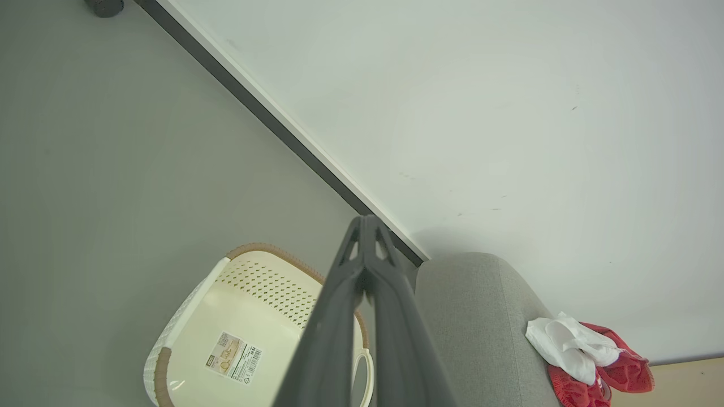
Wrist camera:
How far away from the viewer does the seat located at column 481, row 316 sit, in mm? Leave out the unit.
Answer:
600
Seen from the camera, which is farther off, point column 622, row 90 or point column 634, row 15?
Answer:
point column 622, row 90
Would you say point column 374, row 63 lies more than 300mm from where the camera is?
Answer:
Yep.
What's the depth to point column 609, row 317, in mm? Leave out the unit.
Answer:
1010
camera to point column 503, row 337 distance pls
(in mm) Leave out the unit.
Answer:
558
